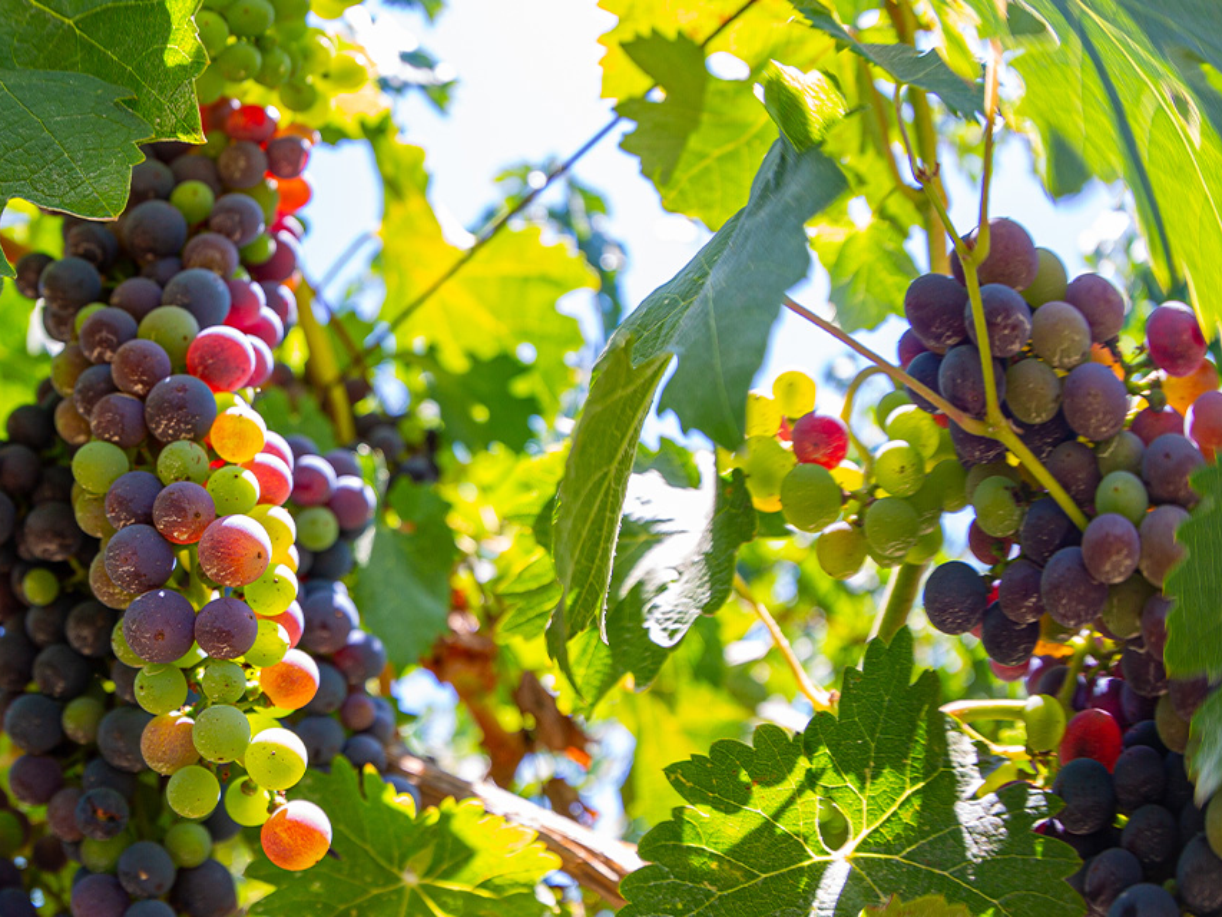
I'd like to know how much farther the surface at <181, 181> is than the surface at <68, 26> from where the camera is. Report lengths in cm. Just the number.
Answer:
7.2
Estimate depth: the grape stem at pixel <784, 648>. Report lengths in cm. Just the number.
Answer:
38.0
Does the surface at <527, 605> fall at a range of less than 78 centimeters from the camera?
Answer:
yes
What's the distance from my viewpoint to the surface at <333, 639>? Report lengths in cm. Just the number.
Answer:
37.0
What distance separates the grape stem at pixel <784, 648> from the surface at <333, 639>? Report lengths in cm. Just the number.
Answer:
11.1
